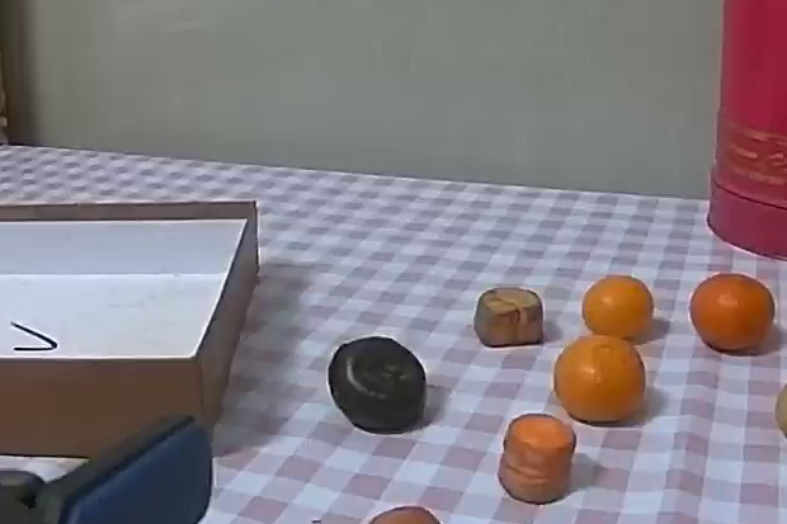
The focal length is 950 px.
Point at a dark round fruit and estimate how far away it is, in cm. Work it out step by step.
Pixel: (371, 378)
Edges: (329, 385), (425, 385)
Span in the image = 425 - 329 = 96 px
True span: about 4.0 cm
Depth = focal length * true span / span in the image = 950 * 4.0 / 96 = 39.6 cm
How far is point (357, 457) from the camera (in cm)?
36.6
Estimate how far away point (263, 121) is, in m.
0.823
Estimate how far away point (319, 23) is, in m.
0.785
